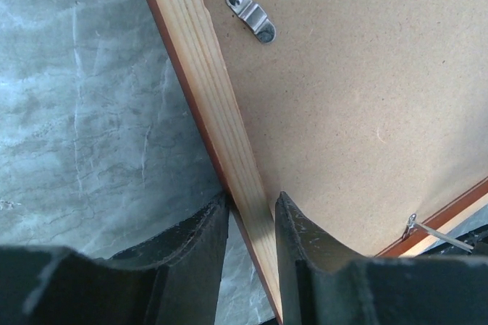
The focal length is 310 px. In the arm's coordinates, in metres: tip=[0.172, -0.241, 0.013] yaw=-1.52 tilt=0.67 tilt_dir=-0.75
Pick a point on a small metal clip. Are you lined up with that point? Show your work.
Small metal clip: at (245, 7)
Where the gripper would land if lowered vertically: (249, 196)
Offset right in the picture ≈ -0.003 m
Offset up in the picture ≈ 0.081 m
Picture right, in the arm's axes = (cos(yaw), sin(yaw)) = (cos(-1.52), sin(-1.52)) = (0.051, -0.999)
Picture up, in the arm's axes = (-sin(yaw), cos(yaw)) = (0.999, 0.051)
Move = offset right × picture right + offset up × picture up = -0.003 × (0.051, -0.999) + 0.081 × (0.999, 0.051) = (0.081, 0.007) m
Target = tip + move = (0.172, -0.241) + (0.081, 0.007) = (0.253, -0.234) m
Distance to move = √(0.081² + 0.007²) = 0.081 m
Lined up (within 0.02 m)? 0.081 ≥ 0.02, so no
